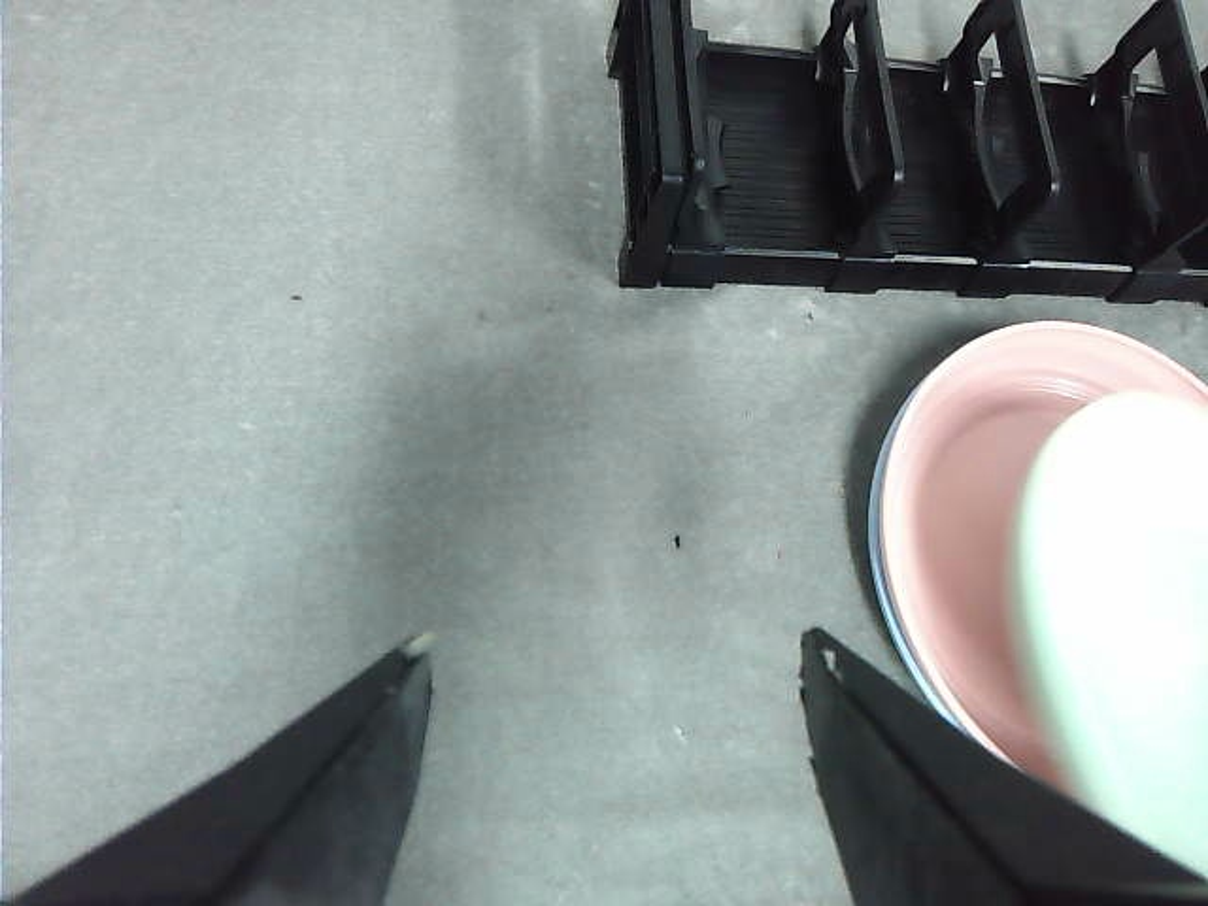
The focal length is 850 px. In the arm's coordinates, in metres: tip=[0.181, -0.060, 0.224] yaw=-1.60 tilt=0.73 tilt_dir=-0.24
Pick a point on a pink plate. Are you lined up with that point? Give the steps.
Pink plate: pixel (974, 425)
Spot straight below the gripper: (523, 730)
Offset right in the image ≈ 0.193 m
Offset up in the image ≈ 0.127 m
Image right, in the arm's axes = (cos(yaw), sin(yaw)) = (cos(-1.60), sin(-1.60)) = (-0.029, -1.000)
Image up, in the arm's axes = (-sin(yaw), cos(yaw)) = (1.000, -0.029)
Move = offset right × image right + offset up × image up = 0.193 × (-0.029, -1.000) + 0.127 × (1.000, -0.029) = (0.121, -0.197) m
Goal = tip + move = (0.181, -0.060) + (0.121, -0.197) = (0.302, -0.257) m
Distance to move = √(0.121² + (-0.197)²) = 0.231 m
Lined up (within 0.02 m)? 0.231 ≥ 0.02, so no
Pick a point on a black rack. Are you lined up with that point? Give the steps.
Black rack: pixel (837, 165)
Spot straight below the gripper: (523, 730)
Offset right in the image ≈ 0.132 m
Offset up in the image ≈ 0.241 m
Image right, in the arm's axes = (cos(yaw), sin(yaw)) = (cos(-1.60), sin(-1.60)) = (-0.029, -1.000)
Image up, in the arm's axes = (-sin(yaw), cos(yaw)) = (1.000, -0.029)
Move = offset right × image right + offset up × image up = 0.132 × (-0.029, -1.000) + 0.241 × (1.000, -0.029) = (0.237, -0.139) m
Goal = tip + move = (0.181, -0.060) + (0.237, -0.139) = (0.418, -0.199) m
Distance to move = √(0.237² + (-0.139)²) = 0.275 m
Lined up (within 0.02 m)? 0.275 ≥ 0.02, so no
